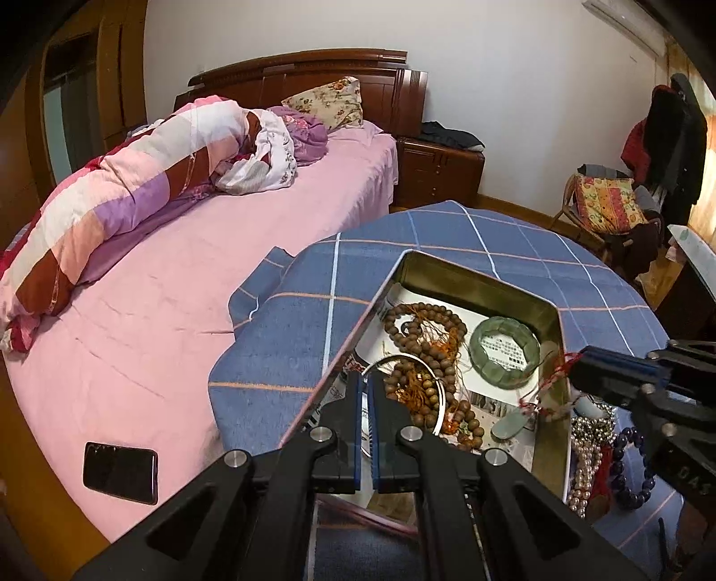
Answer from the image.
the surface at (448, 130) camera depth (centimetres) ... 149.3
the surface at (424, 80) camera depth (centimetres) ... 122.9
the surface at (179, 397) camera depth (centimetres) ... 30.8
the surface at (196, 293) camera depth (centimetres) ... 44.3
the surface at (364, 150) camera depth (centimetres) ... 117.6
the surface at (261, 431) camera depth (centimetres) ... 15.4
